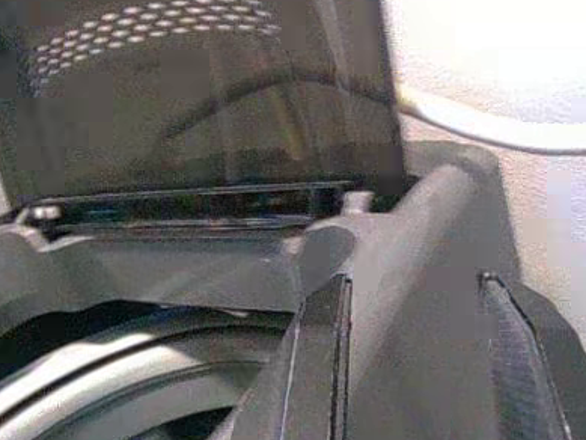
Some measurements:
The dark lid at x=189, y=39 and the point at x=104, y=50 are 8.6 cm apart.
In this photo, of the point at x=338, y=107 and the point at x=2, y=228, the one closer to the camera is the point at x=338, y=107.
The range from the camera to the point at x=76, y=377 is 53.8 cm.
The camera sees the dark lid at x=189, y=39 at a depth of 40.9 cm.
